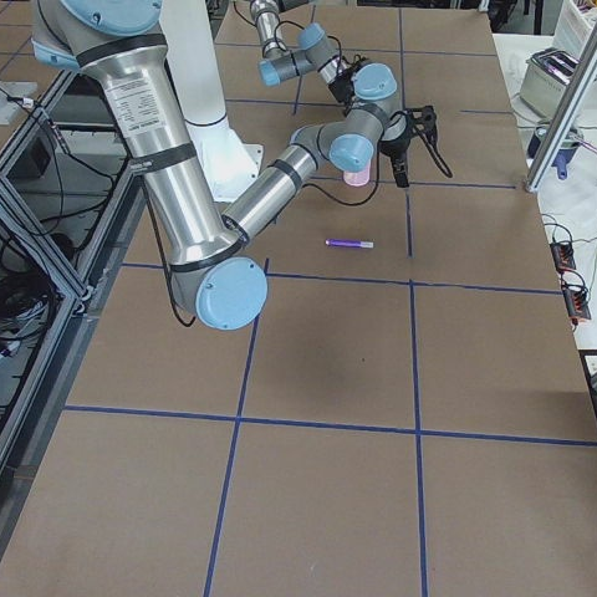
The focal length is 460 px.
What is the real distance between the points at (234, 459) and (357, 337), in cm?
40.2
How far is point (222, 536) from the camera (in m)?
0.892
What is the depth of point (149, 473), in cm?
95.9
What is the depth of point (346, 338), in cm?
114.0
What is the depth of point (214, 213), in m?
0.685
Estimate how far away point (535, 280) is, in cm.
124.3
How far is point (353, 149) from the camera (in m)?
0.843
